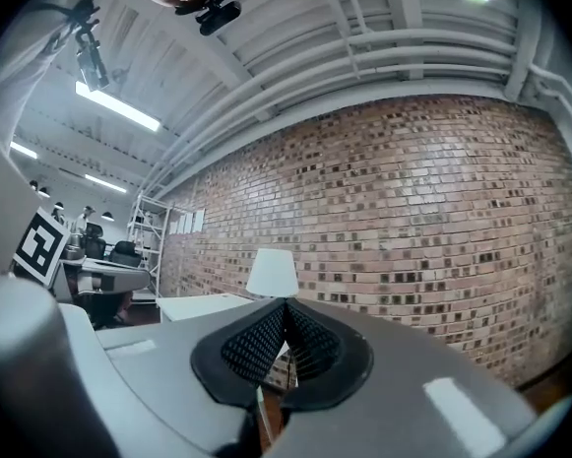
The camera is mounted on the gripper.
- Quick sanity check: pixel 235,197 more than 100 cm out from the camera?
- Yes.
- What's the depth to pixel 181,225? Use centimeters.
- Its depth is about 200.1 cm.
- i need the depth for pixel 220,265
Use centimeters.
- It's about 135.5 cm away.
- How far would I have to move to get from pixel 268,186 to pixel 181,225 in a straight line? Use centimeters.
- About 165.7 cm.
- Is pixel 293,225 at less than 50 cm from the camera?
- No.
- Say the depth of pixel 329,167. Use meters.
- Approximately 1.016 m.
